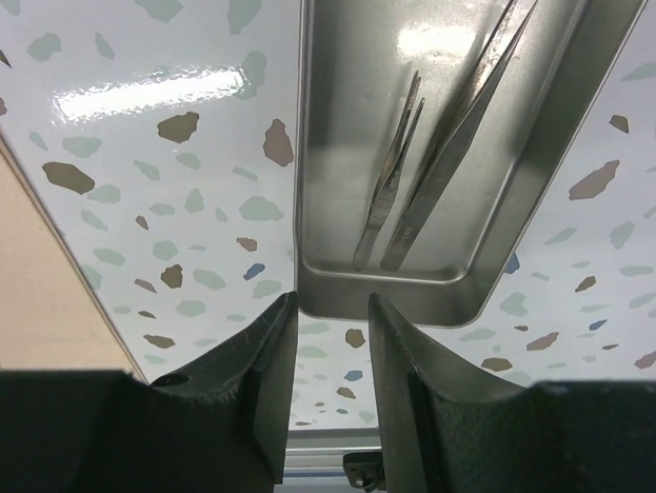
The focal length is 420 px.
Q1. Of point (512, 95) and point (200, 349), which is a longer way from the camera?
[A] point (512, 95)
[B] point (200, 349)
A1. [B] point (200, 349)

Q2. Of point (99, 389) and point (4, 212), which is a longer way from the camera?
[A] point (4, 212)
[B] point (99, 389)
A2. [A] point (4, 212)

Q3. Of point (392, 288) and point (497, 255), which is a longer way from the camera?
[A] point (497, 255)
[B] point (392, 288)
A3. [B] point (392, 288)

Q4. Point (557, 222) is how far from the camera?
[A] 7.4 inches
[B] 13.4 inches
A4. [A] 7.4 inches

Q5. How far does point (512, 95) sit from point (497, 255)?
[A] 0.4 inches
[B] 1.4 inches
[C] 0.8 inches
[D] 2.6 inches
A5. [D] 2.6 inches

